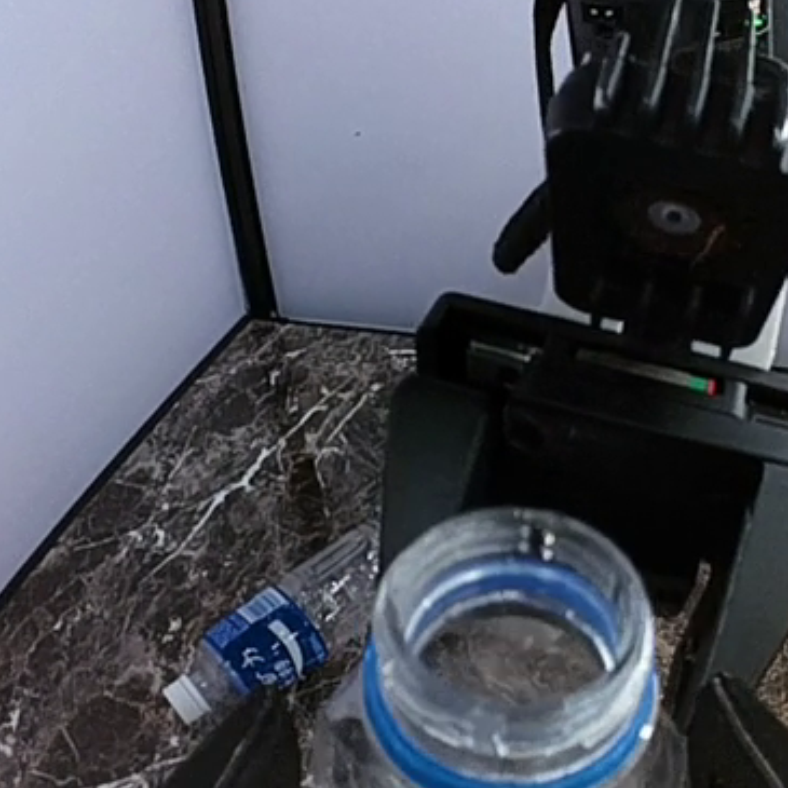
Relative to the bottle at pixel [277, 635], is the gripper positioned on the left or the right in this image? Right
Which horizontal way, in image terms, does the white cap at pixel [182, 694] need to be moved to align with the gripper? Right
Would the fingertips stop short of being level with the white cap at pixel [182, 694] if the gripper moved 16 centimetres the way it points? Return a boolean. True
